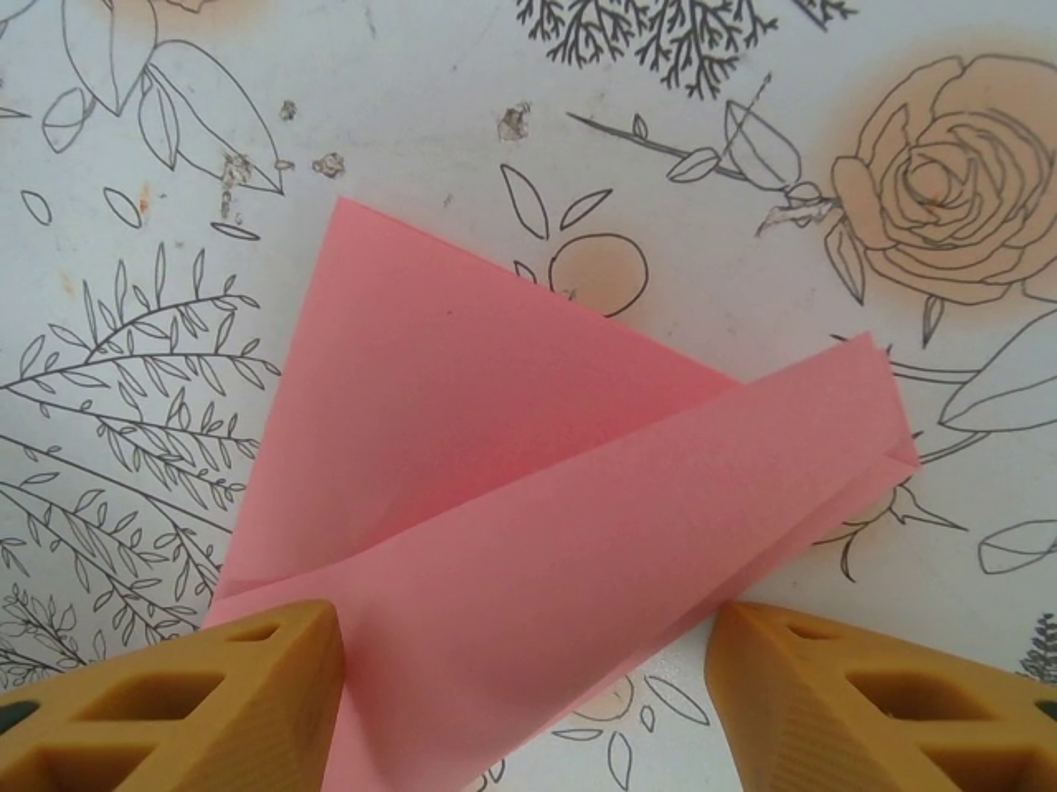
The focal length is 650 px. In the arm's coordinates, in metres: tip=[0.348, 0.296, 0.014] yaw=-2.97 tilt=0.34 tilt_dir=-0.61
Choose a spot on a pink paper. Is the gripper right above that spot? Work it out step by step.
Pink paper: at (519, 490)
Spot straight below the gripper: (534, 631)
Gap right in the picture ≈ -0.001 m
Gap up in the picture ≈ 0.022 m
Picture right, in the arm's axes = (cos(yaw), sin(yaw)) = (cos(-2.97), sin(-2.97)) = (-0.985, -0.171)
Picture up, in the arm's axes = (-sin(yaw), cos(yaw)) = (0.171, -0.985)
Move = gap right * picture right + gap up * picture up = -0.001 * (-0.985, -0.171) + 0.022 * (0.171, -0.985) = (0.005, -0.021) m
Target = tip + move = (0.348, 0.296) + (0.005, -0.021) = (0.353, 0.275) m
Distance to move = sqrt(0.005^2 + (-0.021)^2) = 0.022 m
Lined up (within 0.02 m)? 0.022 >= 0.02, so no
